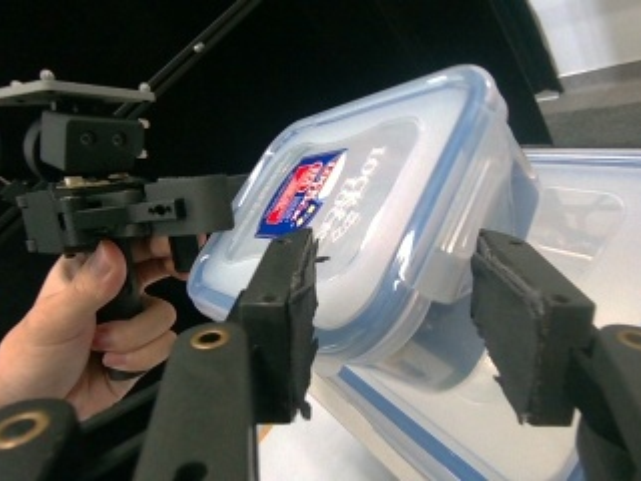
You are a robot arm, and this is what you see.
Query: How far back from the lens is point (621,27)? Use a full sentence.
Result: The distance from the camera to point (621,27) comes out to 135.8 cm.
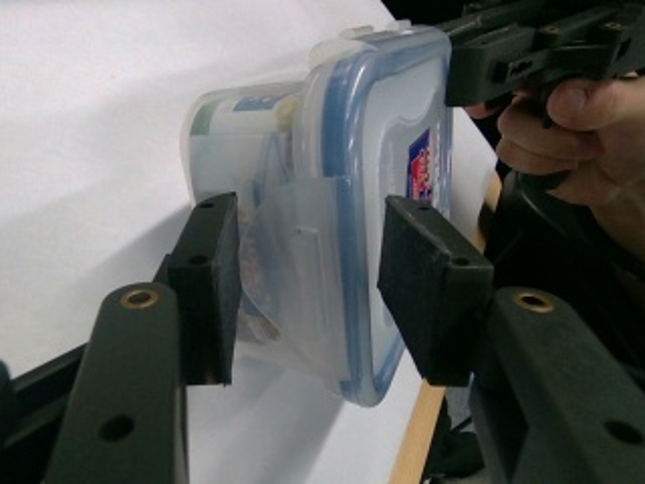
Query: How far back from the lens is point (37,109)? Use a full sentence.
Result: The distance from the camera to point (37,109) comes out to 12.9 cm.
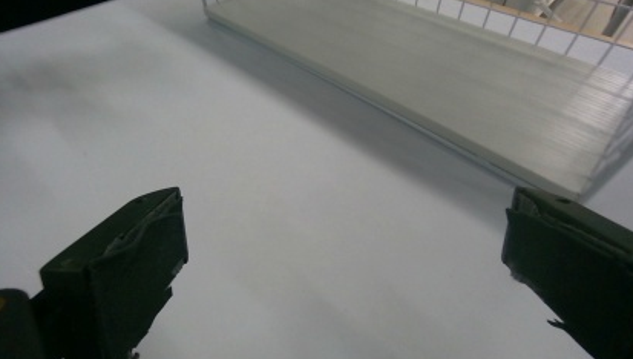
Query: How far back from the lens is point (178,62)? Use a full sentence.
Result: The distance from the camera to point (178,62) comes out to 33.0 cm.
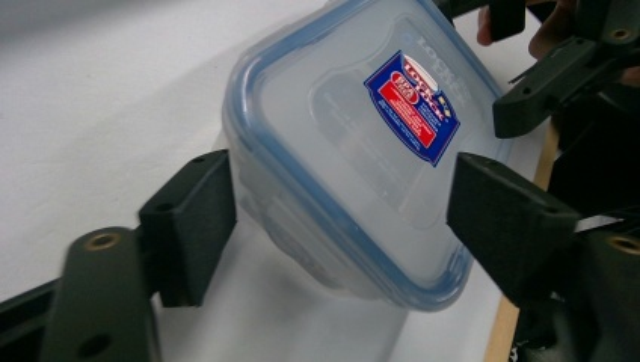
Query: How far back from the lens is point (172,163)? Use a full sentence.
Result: The distance from the camera to point (172,163) comes out to 12.4 cm.
